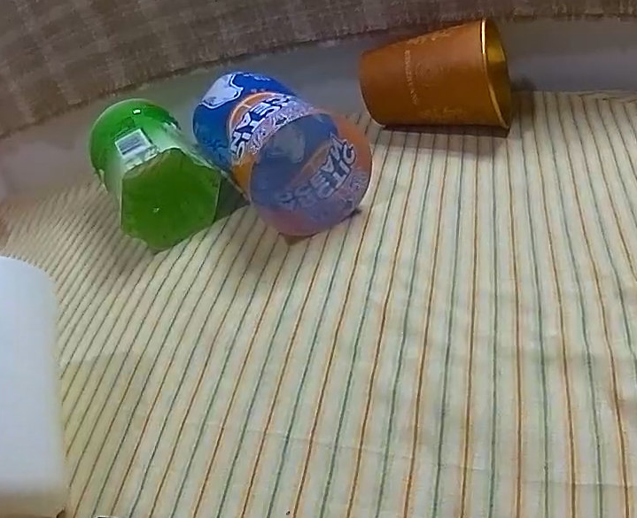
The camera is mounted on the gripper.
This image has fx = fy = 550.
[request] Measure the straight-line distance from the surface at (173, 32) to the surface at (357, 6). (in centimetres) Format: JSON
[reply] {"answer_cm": 13.0}
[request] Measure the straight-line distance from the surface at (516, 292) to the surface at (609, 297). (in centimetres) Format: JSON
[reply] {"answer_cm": 4.1}
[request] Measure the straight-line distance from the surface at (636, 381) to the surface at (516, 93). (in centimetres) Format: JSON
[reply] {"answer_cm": 24.7}
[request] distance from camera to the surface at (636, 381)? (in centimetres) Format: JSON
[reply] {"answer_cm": 17.3}
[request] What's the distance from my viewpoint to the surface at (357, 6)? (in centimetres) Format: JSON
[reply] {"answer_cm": 33.9}
